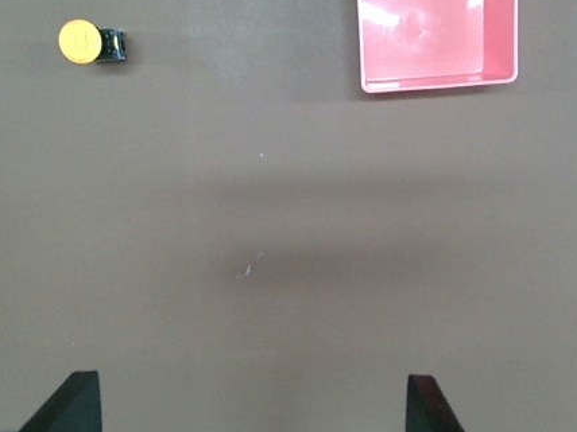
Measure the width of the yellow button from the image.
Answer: Roughly 3.8 centimeters
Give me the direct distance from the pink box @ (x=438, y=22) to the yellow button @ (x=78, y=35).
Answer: Roughly 35.2 centimeters
